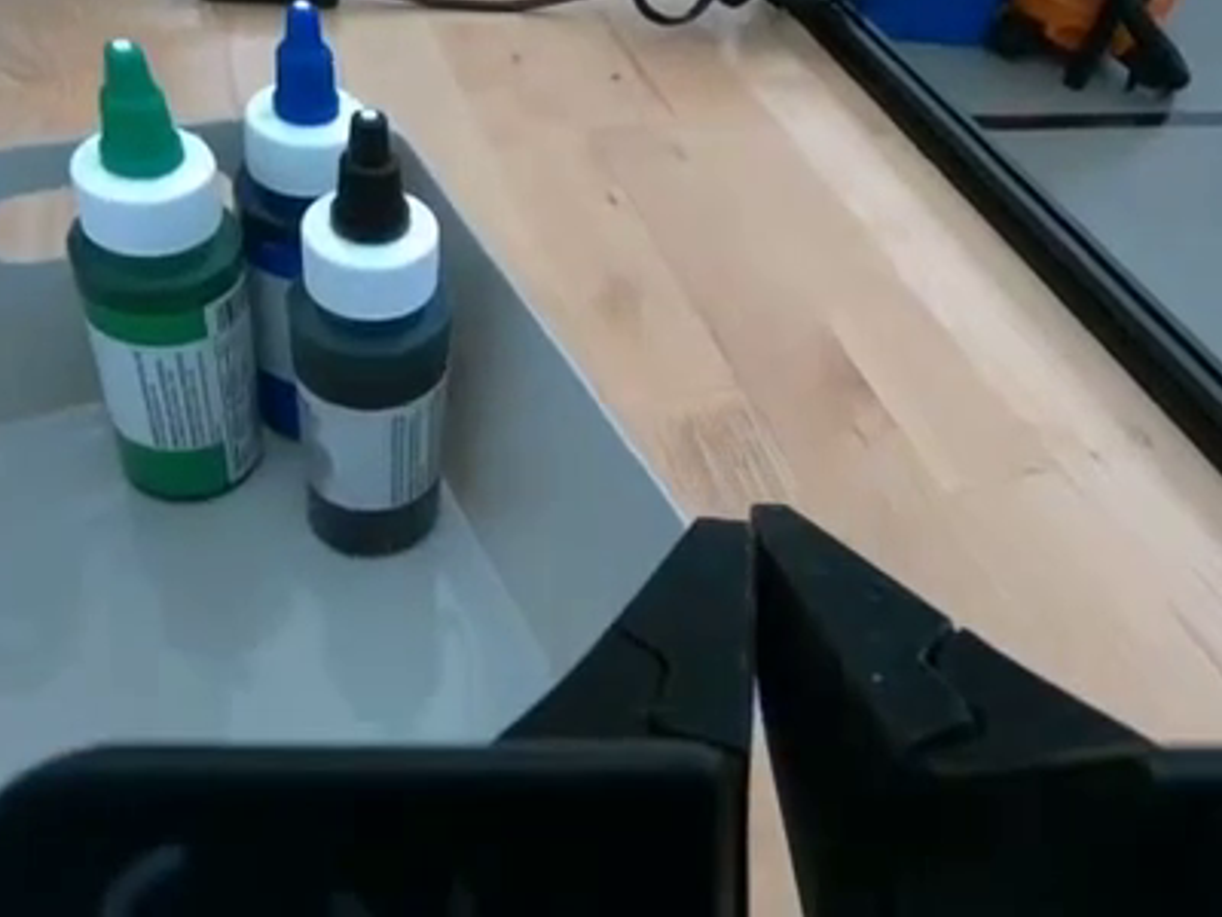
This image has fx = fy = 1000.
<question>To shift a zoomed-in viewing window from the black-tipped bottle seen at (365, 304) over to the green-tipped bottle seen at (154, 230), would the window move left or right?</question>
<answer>left</answer>
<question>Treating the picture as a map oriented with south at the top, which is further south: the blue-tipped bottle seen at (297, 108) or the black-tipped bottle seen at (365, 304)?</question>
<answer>the blue-tipped bottle</answer>
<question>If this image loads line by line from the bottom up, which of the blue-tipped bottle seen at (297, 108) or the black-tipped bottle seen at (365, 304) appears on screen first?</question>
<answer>the black-tipped bottle</answer>
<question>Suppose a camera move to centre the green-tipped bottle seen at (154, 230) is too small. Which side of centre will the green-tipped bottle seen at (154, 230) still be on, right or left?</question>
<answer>left</answer>
